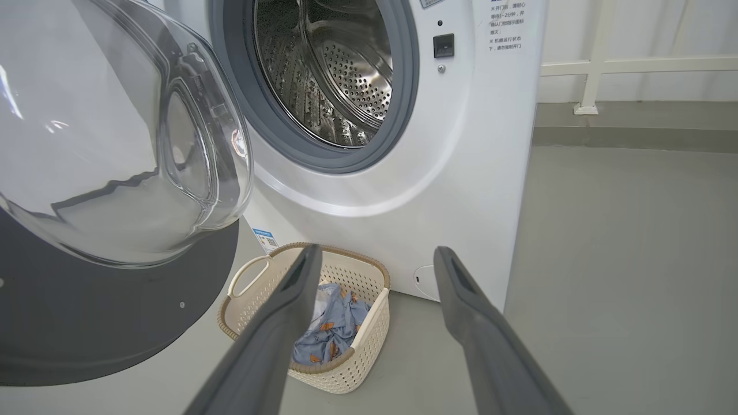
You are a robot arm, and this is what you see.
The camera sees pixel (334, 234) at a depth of 56 cm.
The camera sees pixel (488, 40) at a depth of 26 cm.
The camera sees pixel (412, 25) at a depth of 29 cm.
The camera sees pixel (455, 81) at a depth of 31 cm.
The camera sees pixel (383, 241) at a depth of 50 cm.
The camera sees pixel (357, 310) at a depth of 50 cm.
